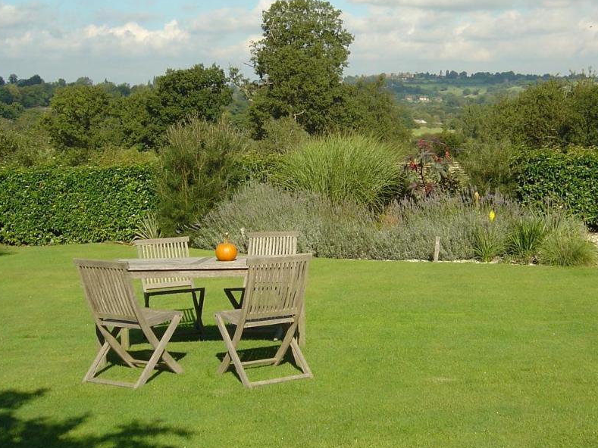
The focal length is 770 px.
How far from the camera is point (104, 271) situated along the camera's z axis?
22.2ft

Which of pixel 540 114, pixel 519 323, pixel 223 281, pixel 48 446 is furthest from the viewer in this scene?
pixel 540 114

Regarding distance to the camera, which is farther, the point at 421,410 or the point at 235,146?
the point at 235,146

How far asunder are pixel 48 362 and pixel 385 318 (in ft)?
12.2

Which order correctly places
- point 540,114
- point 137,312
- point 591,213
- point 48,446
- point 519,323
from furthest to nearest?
point 540,114 > point 591,213 > point 519,323 > point 137,312 > point 48,446

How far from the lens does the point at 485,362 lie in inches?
280

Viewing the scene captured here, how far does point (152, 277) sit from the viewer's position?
7.47 meters

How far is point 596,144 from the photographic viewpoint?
40665 mm

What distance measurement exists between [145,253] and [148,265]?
199 centimetres

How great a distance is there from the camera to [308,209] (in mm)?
16497

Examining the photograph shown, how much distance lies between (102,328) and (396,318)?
3575 millimetres

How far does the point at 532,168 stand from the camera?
17044mm

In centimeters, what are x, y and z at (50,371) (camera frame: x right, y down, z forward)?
(-223, 133, 727)

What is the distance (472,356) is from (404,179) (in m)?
11.0

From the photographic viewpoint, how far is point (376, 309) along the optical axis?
966cm

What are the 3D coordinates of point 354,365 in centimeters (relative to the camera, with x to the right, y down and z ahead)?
(51, 129, 716)

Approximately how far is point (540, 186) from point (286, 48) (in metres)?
38.8

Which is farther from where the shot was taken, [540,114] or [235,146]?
[540,114]

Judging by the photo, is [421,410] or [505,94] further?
[505,94]

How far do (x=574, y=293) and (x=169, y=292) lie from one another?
212 inches

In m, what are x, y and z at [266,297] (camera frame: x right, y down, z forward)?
(-0.27, 0.62, 6.71)

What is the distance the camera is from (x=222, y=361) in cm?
743

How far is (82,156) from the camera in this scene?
30.0 m
